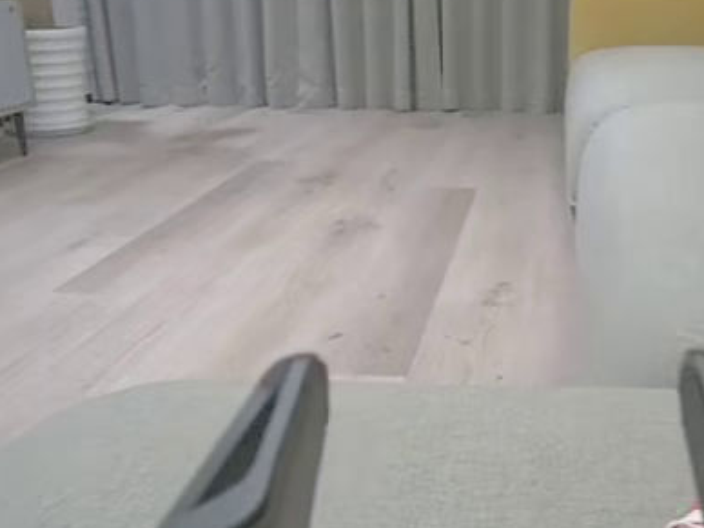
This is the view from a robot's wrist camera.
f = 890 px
Depth reading at the surface at [22, 107], in feet? Digits only.
9.6

Depth reading at the surface at [169, 104], in feet? Digits only.
13.0

Depth reading at the surface at [371, 508], in feet? Digits only.
1.2

